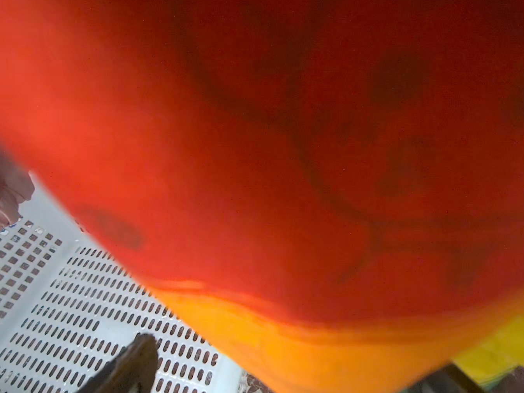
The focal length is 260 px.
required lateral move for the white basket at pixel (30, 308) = left
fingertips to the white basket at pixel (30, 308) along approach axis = 17 centimetres
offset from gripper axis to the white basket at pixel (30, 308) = left 31 centimetres; down 18 centimetres
